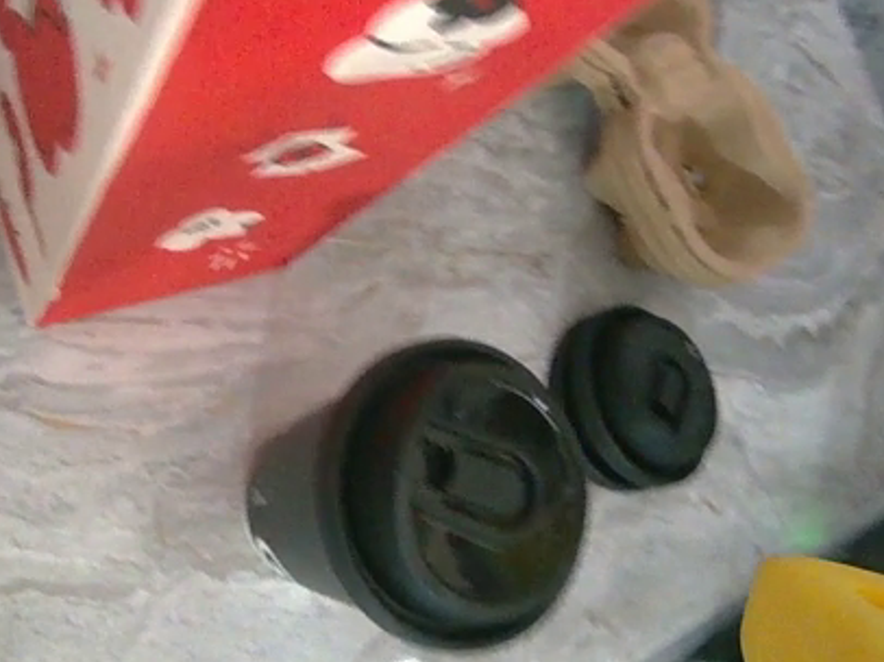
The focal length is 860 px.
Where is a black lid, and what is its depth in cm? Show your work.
Position in the image: (632, 382)
Edge pixels: (598, 313), (677, 480)
Size in pixels = √((677 − 598)² + (480 − 313)²) = 185 px
Real size ≈ 8.5 cm
Distance = focal length × real size ÷ size in pixels = 860 × 8.5 ÷ 185 = 39.5 cm
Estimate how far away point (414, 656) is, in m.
0.345
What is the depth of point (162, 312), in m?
0.334
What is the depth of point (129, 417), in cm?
31.8
